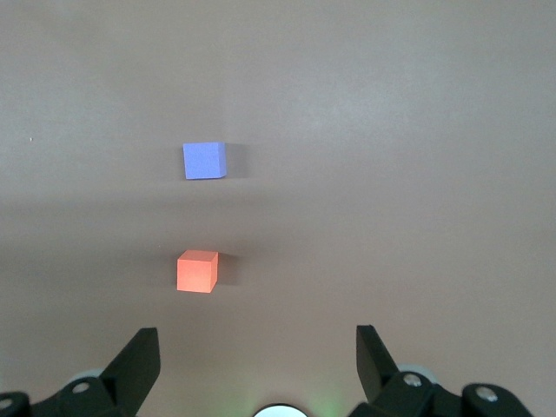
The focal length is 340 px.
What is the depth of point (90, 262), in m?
0.674
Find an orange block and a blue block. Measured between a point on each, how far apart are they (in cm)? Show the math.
Orange block: pixel (197, 265), depth ≈ 60.4 cm
Blue block: pixel (203, 158), depth ≈ 56.6 cm
Difference in the image plane ≈ 18.7 cm
Depth difference = 60.4 − 56.6 = 3.8 cm
Total distance = √(difference in the image plane² + depth difference²) = √(18.7² + 3.8²) = 19.1 cm
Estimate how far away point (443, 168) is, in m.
0.611
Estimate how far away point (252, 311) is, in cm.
68.2
